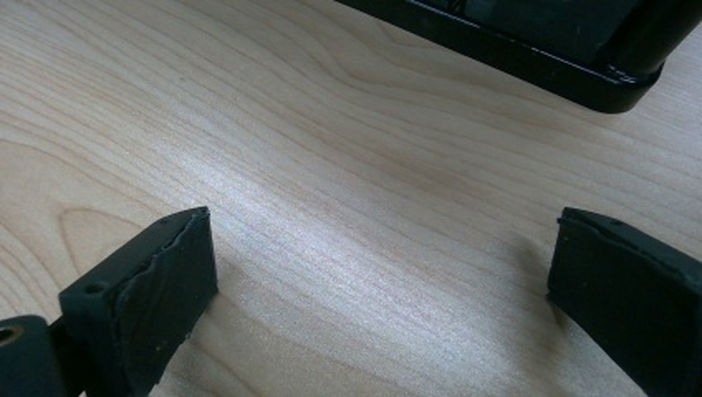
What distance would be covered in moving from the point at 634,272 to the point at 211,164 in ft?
0.365

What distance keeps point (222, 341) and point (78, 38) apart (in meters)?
0.137

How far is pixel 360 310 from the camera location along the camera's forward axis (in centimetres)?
9.4

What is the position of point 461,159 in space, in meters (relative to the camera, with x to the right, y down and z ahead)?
(0.036, -0.012, 0.116)

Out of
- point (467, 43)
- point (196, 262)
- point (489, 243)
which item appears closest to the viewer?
point (196, 262)

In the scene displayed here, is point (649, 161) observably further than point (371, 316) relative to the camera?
Yes

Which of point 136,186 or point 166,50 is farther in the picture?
point 166,50

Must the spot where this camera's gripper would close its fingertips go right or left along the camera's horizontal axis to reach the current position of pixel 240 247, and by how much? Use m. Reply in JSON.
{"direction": "left", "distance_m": 0.040}

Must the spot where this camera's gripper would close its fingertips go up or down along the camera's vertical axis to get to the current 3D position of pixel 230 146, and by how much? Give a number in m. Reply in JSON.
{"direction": "up", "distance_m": 0.024}

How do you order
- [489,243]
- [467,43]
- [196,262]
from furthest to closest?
1. [467,43]
2. [489,243]
3. [196,262]

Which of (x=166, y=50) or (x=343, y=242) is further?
(x=166, y=50)

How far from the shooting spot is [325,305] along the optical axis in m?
0.095

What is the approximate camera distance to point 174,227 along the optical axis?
0.237 feet

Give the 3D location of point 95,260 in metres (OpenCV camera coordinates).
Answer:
(-0.072, 0.018, 0.101)

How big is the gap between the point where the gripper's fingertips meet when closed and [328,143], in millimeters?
30

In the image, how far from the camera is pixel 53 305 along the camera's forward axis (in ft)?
0.312

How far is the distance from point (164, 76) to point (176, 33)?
0.024 meters

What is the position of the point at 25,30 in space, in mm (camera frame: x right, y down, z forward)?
(-132, -68, 146)

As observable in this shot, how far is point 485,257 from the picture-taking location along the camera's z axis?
0.101 m

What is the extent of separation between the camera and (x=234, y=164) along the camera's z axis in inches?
4.54

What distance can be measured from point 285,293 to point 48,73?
12.7cm

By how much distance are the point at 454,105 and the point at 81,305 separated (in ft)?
0.383

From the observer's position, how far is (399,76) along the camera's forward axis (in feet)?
0.435

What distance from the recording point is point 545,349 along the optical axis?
0.294ft

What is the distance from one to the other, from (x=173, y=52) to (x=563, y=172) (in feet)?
0.485

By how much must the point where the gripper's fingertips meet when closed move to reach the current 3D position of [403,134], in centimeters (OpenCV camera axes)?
(0.9, -2.8, 0.8)

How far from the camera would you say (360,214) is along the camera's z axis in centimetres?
10.7
